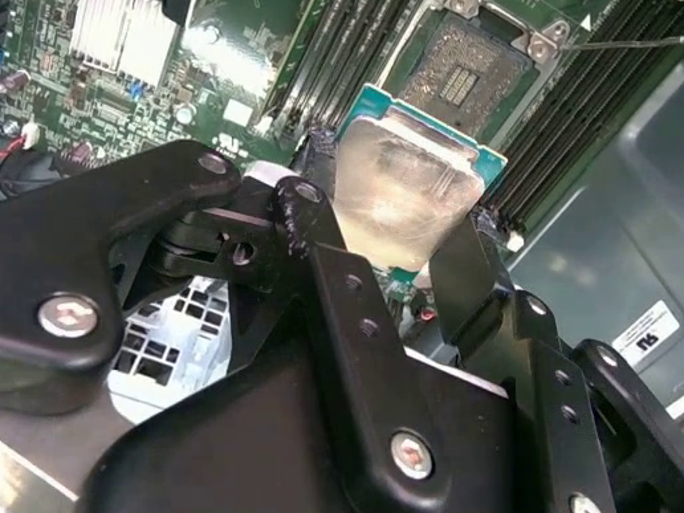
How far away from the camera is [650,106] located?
26.3 cm

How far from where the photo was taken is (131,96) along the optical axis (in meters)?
0.275

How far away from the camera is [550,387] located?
0.089m

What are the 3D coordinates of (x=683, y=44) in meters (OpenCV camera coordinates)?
(0.167, -0.103, 0.244)

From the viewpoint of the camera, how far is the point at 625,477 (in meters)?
0.096

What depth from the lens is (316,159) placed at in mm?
132

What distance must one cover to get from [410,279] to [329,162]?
2.00 inches

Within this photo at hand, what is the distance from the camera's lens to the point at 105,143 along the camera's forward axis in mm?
293

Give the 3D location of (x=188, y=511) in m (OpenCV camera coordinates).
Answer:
(-0.015, 0.025, 0.054)

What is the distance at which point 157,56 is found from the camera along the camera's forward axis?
0.254 m

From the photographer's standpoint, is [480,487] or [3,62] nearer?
[480,487]

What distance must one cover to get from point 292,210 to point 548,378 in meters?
0.057

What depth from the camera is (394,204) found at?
14.6 centimetres

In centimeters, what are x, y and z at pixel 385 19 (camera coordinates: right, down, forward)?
(2.1, -11.3, 24.4)

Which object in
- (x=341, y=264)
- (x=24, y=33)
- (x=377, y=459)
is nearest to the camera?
(x=377, y=459)

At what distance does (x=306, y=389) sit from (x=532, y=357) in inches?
1.80

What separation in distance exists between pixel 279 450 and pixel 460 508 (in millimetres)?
25

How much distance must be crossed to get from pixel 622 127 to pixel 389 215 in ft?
0.642

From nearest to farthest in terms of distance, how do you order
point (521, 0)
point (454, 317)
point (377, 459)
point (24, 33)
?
point (377, 459) < point (454, 317) < point (521, 0) < point (24, 33)

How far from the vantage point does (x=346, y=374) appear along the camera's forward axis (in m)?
0.070

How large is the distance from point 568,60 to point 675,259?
0.110 m

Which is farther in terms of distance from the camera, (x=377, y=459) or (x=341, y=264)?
(x=341, y=264)
